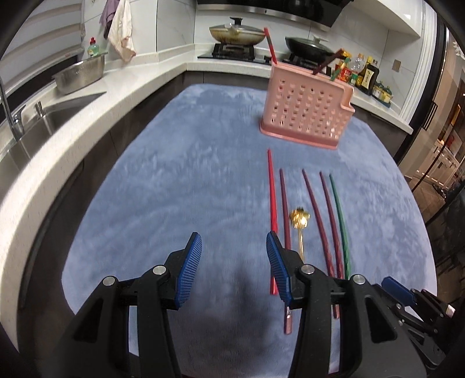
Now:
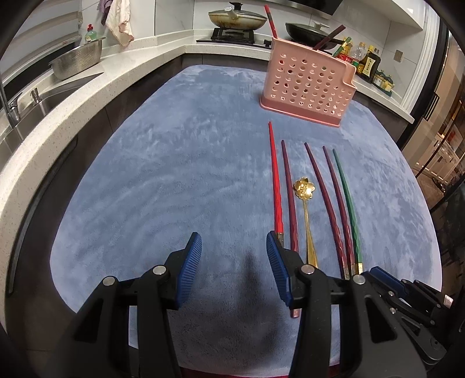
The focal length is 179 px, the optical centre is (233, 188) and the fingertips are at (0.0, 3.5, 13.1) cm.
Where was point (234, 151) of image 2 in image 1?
[235, 182]
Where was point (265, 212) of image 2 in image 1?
[262, 241]
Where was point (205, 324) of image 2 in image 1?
[208, 339]
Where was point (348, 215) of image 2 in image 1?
[341, 240]
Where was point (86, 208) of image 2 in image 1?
[97, 234]
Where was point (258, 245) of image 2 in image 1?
[256, 272]
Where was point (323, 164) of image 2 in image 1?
[319, 191]
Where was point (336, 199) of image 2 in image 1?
[330, 224]
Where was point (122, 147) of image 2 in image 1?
[128, 174]
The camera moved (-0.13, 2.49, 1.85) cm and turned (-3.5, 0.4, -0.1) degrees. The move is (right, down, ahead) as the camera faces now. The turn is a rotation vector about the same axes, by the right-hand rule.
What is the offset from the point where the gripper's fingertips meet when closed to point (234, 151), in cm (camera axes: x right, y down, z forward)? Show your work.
Same point in image 1: (235, 182)
Lens distortion: small
Without the rotation = (235, 182) rotated by (3.5, -0.4, 0.1) degrees = (234, 171)
Disparity in y = 171 − 151 = 20 px
Pixels from centre = 171 − 188 = -17 px
Depth = (focal length × move down − pixels from centre × move ahead) / disparity = (179 × 2.49 − (-17) × 1.85) / 20 = (445.71 − (-31.45)) / 20 = 477.16 / 20 = 23.9 cm
Right of the camera ≈ 0.3 cm
Down from the camera ≈ -5.0 cm
Offset = (right, down, depth) − fingertips = (0.3, -5.0, 23.9) − (0.0, 3.5, 13.1) = (0.3, -8.5, 10.8) cm
Between the fingers? no
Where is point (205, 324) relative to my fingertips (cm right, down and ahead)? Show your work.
Same point in image 1: (208, 339)
Lens distortion: too large to triangulate
Depth by eye ≈ 12.1 cm
Right of the camera ≈ -2.4 cm
Down from the camera ≈ 11.8 cm
Offset = (right, down, depth) − fingertips = (-2.4, 11.8, 12.1) − (0.0, 3.5, 13.1) = (-2.4, 8.3, -1.0) cm
Between the fingers? no
